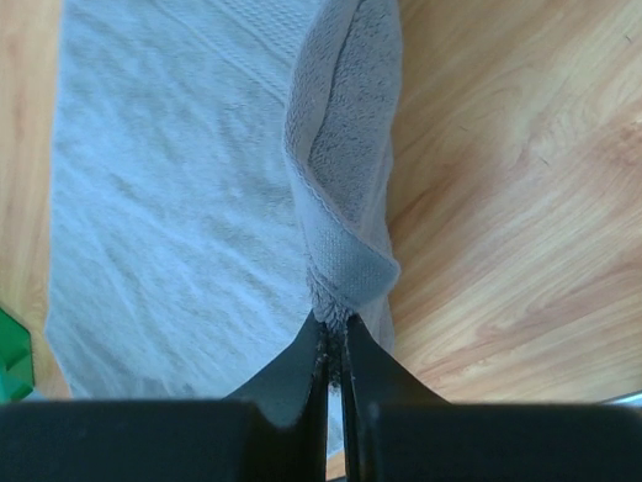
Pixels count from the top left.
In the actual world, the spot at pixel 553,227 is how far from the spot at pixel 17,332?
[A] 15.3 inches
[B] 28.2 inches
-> [B] 28.2 inches
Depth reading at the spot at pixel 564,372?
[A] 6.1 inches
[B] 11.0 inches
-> [B] 11.0 inches
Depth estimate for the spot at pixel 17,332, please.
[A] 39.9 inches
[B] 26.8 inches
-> [B] 26.8 inches
